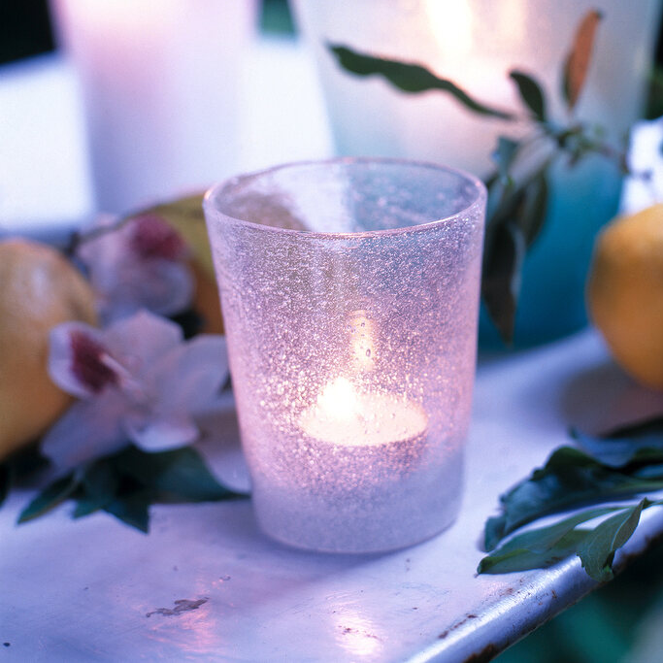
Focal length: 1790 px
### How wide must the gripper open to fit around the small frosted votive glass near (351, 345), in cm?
6.9 centimetres.

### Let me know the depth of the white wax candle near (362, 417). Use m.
0.499 metres.

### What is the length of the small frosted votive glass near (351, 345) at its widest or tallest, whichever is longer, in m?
0.110 metres.

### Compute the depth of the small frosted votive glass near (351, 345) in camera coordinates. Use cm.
49.4 centimetres.

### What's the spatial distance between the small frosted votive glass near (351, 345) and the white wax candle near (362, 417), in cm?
2.2 centimetres.

